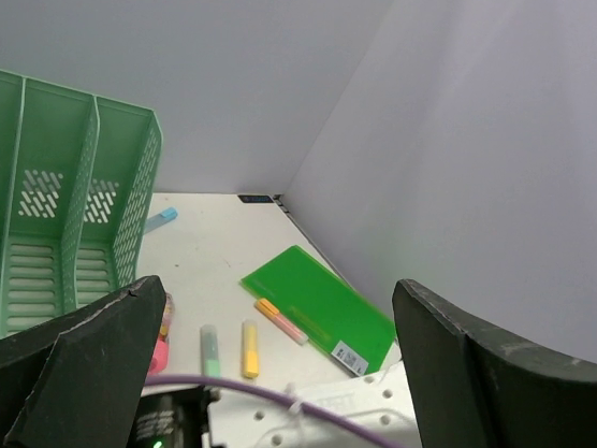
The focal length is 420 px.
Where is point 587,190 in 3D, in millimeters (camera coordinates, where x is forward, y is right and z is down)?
(731, 500, -57)

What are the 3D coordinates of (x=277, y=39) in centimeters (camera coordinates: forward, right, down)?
(84.4, -4.2, -36.5)

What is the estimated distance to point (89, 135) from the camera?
0.56 meters

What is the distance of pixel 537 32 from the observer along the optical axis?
773 millimetres

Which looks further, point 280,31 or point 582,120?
point 280,31

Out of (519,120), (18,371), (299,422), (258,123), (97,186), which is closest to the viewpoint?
(18,371)

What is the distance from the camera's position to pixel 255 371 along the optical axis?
65.7 centimetres

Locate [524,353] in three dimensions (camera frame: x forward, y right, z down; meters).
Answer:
(0.080, 0.043, 0.025)

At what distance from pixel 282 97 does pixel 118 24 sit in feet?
1.29

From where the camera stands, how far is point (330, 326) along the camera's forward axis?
848 mm

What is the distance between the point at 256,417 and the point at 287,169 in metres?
0.89

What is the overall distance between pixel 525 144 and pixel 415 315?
2.615 ft

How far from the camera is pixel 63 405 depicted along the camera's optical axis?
0.283 feet

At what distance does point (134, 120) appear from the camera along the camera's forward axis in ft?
1.98

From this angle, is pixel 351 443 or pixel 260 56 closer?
pixel 351 443

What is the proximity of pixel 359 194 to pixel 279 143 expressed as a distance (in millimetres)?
236

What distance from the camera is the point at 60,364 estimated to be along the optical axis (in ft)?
0.28

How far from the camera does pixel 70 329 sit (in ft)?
0.31

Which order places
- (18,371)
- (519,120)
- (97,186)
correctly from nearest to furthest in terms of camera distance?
(18,371) < (97,186) < (519,120)

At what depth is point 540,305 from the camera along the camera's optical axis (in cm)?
78.8

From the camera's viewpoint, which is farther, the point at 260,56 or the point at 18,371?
the point at 260,56

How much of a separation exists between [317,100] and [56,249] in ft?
2.18

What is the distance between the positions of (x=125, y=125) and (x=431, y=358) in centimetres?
59.6
